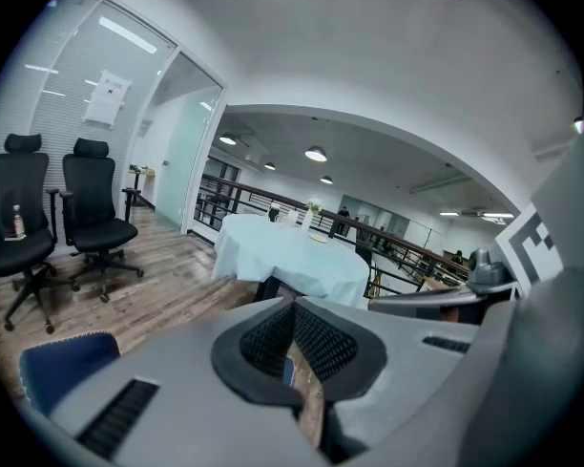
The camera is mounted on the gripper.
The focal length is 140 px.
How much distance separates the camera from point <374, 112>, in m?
1.181 meters

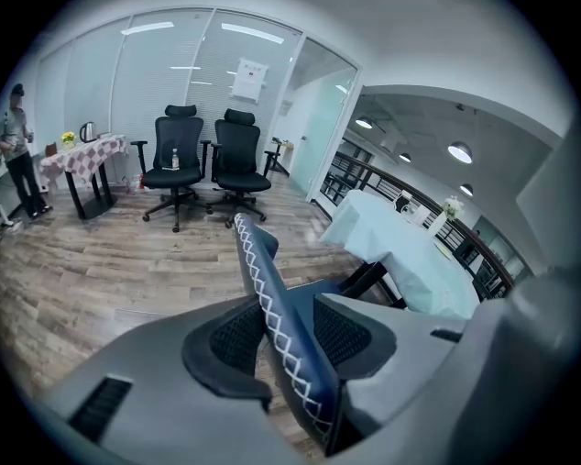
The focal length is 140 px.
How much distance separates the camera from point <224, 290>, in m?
0.830 meters

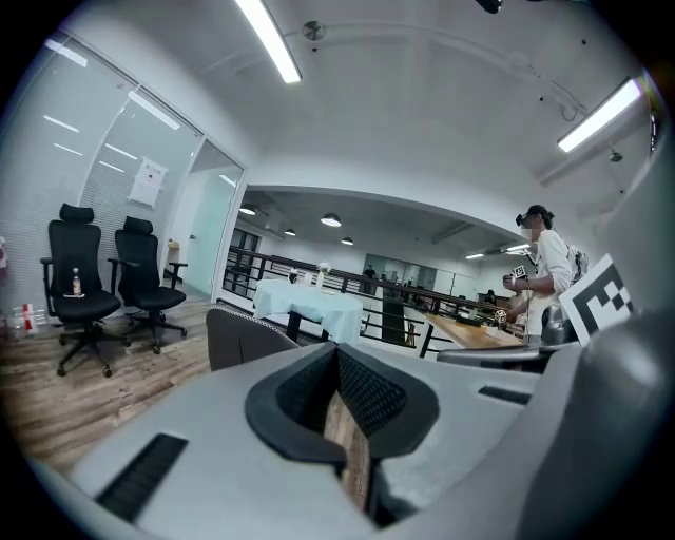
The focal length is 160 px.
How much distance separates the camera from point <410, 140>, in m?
1.979 meters

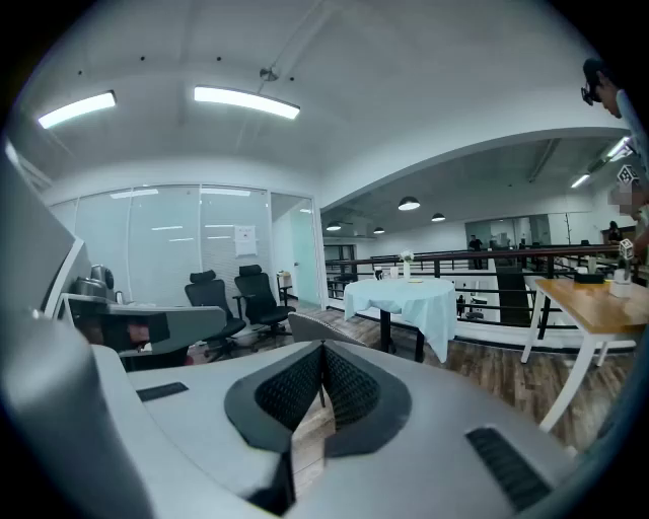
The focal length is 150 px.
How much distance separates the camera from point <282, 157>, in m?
2.620 meters

